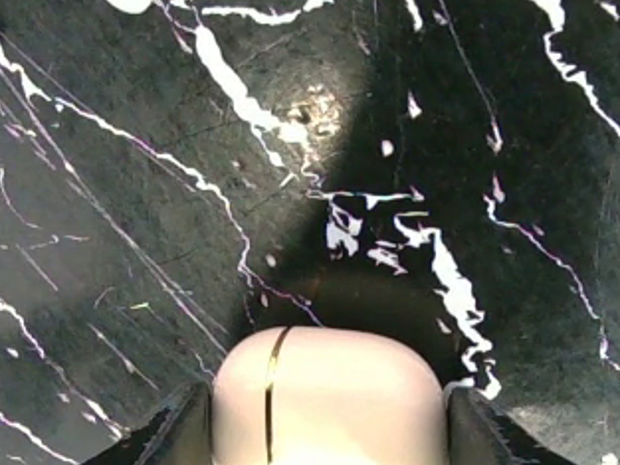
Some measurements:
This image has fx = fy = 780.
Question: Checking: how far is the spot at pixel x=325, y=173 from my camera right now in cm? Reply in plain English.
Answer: Looking through the camera, the spot at pixel x=325, y=173 is about 13.8cm away.

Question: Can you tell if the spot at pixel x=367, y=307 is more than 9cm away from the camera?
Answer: yep

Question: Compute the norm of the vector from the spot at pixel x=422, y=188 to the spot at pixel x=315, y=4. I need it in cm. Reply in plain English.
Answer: In the real scene, the spot at pixel x=422, y=188 and the spot at pixel x=315, y=4 are separated by 3.5cm, point to point.

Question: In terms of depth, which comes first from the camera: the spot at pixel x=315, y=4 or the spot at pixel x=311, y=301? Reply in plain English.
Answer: When the spot at pixel x=315, y=4 and the spot at pixel x=311, y=301 are compared by distance to the camera, the closer is the spot at pixel x=315, y=4.

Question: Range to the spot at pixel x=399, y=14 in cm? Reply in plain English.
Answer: The camera sees the spot at pixel x=399, y=14 at a depth of 12.5cm.

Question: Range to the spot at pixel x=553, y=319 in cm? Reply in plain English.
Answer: Looking through the camera, the spot at pixel x=553, y=319 is about 13.6cm away.

